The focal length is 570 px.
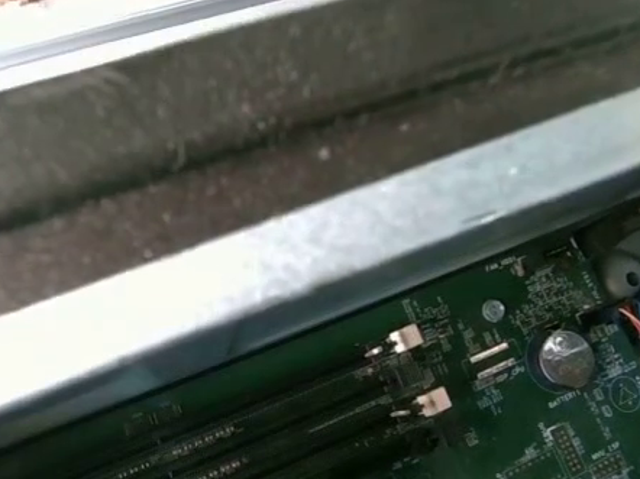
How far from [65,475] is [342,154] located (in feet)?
0.522

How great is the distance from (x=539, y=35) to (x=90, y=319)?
3.7cm

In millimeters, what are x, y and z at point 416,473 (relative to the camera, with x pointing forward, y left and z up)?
(178, -31, -74)

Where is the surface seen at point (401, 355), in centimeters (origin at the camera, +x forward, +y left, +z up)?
(17.7, -2.5, -3.6)

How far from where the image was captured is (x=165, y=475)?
162 mm

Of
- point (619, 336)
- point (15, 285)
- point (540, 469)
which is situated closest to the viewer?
point (15, 285)

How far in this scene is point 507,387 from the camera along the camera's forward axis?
19.3 cm

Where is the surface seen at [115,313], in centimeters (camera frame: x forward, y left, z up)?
(3.3, 1.2, -0.4)

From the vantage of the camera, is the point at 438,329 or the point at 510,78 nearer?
the point at 510,78

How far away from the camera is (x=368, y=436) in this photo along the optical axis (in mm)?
177

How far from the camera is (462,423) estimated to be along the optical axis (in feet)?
0.612

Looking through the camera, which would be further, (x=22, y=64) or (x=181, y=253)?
(x=22, y=64)

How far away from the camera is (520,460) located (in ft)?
0.611

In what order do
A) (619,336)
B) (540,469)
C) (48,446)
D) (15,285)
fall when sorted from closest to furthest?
1. (15,285)
2. (48,446)
3. (540,469)
4. (619,336)

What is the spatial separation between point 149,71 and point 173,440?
0.154 meters

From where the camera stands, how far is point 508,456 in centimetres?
18.6

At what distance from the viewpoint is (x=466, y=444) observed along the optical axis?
7.26 inches

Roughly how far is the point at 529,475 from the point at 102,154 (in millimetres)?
190

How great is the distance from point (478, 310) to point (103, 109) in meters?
0.181

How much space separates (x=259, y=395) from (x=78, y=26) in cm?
16.4

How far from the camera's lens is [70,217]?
3.4cm

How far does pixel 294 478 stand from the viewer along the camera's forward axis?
17.1 cm
